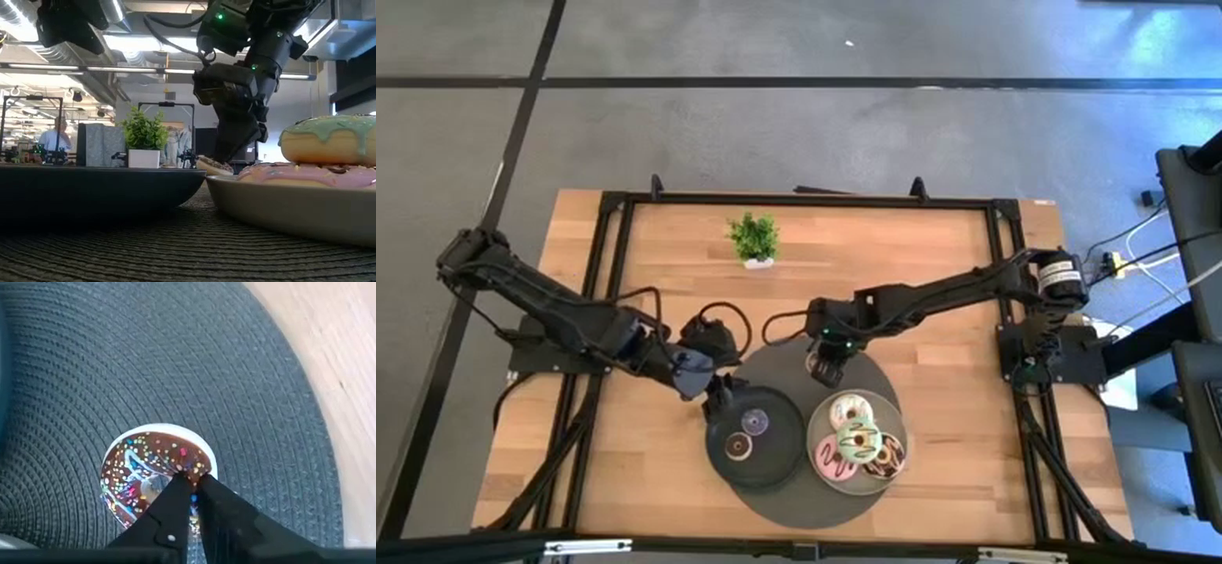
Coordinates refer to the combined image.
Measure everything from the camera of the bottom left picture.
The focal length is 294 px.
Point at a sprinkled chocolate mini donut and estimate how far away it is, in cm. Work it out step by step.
Location: (146, 471)
Opposite edges: (102, 494), (199, 438)
Size in the image = √((199 − 102)² + (494 − 438)²) = 112 px
True size ≈ 4.4 cm
Distance = focal length × true size ÷ size in the image = 294 × 4.4 ÷ 112 = 11.6 cm
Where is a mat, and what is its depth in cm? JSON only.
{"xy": [256, 418], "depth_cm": 13.7}
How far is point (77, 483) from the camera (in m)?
0.161
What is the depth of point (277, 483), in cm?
13.5
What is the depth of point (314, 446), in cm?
13.1
